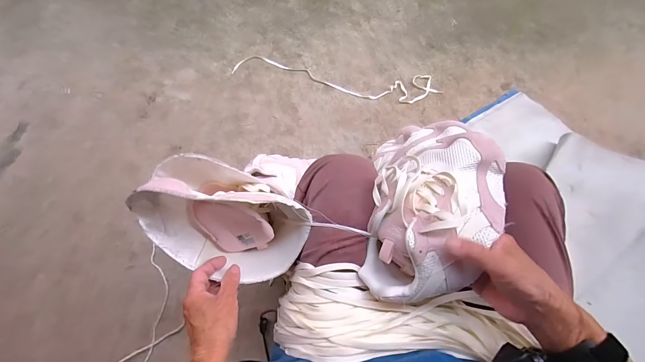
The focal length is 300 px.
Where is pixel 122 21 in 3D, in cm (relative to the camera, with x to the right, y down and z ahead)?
(-78.7, -63.1, 118.0)

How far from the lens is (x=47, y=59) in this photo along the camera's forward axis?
1.14 metres

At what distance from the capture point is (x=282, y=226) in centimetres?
46.8

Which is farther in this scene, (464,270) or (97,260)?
(97,260)

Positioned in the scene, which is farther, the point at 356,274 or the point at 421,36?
the point at 421,36

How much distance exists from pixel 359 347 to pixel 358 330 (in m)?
0.02

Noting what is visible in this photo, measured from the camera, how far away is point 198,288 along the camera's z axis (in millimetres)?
375

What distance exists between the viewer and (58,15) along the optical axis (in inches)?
48.29

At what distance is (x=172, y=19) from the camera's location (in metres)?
1.16

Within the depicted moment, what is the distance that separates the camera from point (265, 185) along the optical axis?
1.339 ft

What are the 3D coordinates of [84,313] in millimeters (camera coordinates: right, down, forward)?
(-643, 357, 807)

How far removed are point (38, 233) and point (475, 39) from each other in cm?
152.6

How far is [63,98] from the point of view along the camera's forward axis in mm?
1046

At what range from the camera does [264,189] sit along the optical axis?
16.12 inches

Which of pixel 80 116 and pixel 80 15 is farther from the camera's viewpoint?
pixel 80 15

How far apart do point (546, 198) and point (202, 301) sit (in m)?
0.44

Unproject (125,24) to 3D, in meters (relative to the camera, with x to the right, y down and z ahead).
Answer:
(-0.773, -0.615, 1.172)

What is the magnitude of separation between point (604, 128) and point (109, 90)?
1614 mm

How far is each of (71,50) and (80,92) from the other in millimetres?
256

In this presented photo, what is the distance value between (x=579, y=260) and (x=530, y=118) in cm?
42.0

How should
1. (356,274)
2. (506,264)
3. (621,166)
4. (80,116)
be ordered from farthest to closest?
(80,116)
(621,166)
(356,274)
(506,264)

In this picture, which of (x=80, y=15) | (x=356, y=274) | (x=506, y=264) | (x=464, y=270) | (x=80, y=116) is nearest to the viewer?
(x=506, y=264)

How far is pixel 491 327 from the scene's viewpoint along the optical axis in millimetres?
349
